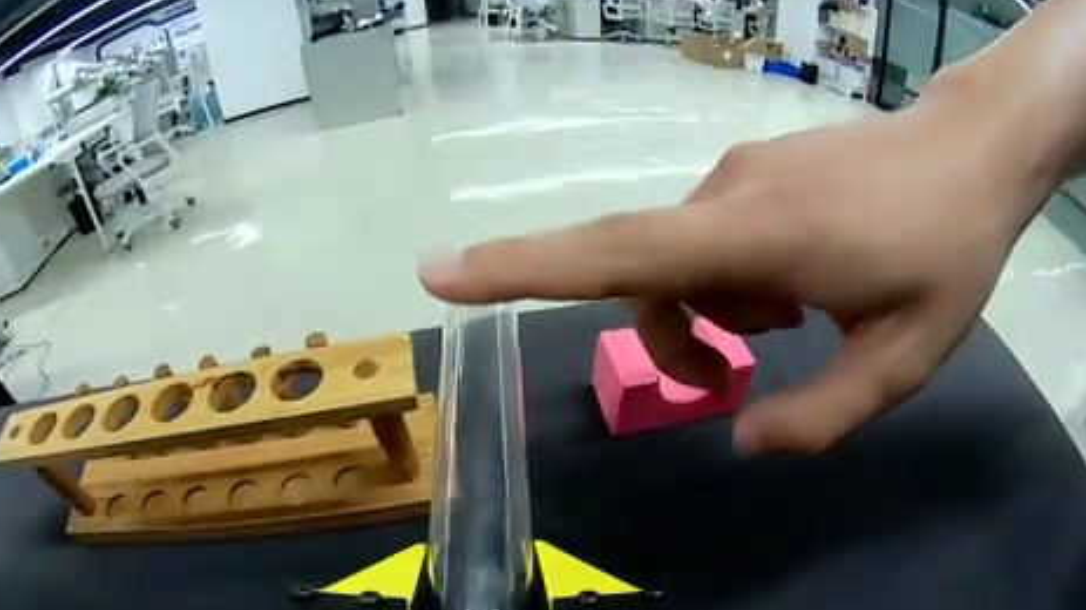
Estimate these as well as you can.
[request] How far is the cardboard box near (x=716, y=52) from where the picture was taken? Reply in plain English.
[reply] It's 429.5 centimeters away.
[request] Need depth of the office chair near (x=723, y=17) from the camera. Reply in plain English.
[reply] Around 451.5 centimeters.
